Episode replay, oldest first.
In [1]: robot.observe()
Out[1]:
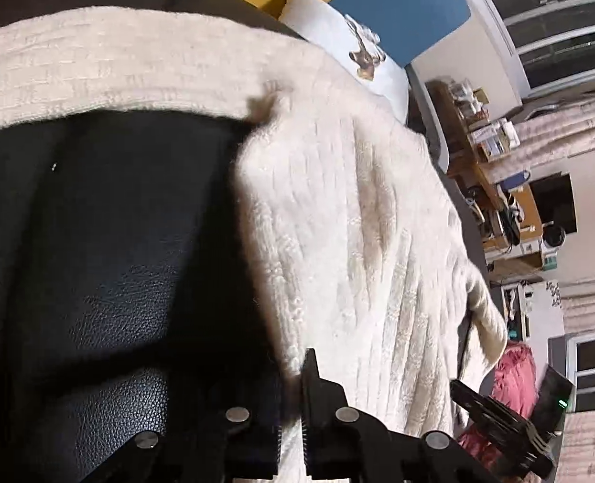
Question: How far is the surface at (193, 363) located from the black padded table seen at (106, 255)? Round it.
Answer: roughly 8 cm

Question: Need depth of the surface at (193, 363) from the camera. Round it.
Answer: roughly 15 cm

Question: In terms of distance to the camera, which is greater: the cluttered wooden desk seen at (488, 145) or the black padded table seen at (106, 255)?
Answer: the cluttered wooden desk

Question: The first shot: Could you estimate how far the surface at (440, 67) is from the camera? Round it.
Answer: roughly 113 cm

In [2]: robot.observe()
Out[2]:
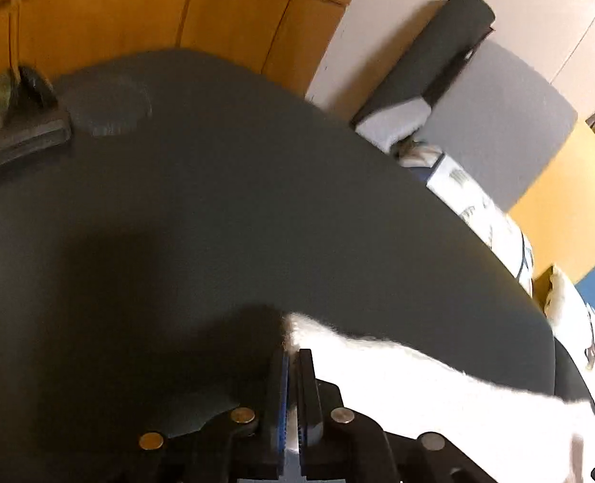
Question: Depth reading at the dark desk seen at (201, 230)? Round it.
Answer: roughly 22 cm

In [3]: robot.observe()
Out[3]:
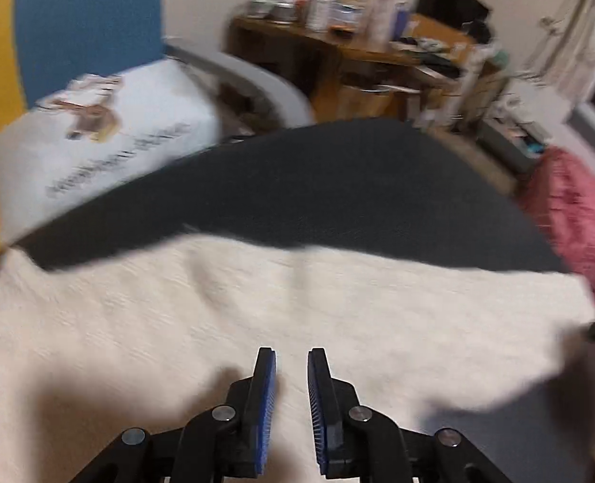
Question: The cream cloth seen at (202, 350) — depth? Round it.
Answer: roughly 15 cm

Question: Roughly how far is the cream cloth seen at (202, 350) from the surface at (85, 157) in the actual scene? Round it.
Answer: roughly 47 cm

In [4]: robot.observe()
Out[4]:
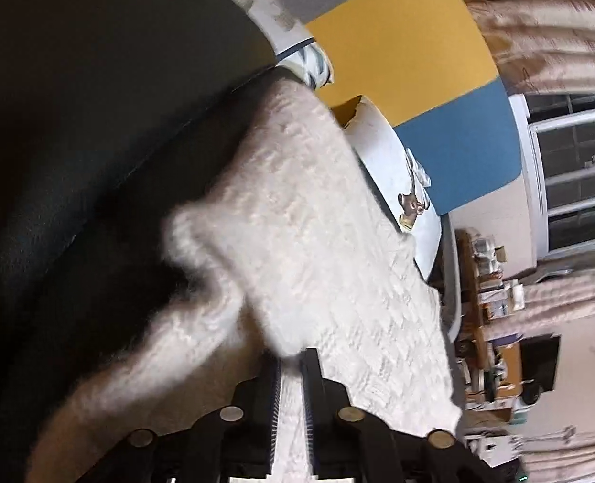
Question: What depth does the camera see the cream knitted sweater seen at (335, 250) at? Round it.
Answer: roughly 16 cm

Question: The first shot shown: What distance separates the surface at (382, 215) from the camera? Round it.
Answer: roughly 29 cm

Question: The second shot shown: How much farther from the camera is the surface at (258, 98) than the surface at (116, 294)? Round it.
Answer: roughly 21 cm

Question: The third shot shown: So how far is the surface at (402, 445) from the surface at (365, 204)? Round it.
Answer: roughly 24 cm

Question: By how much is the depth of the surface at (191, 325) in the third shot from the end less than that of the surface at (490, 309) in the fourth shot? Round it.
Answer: 101 cm

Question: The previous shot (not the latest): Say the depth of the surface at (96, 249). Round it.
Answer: roughly 19 cm

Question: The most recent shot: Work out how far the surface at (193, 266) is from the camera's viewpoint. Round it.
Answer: roughly 9 cm

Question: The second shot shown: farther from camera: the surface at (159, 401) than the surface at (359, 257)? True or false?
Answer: false

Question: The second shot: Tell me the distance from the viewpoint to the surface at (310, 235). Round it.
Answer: roughly 26 cm

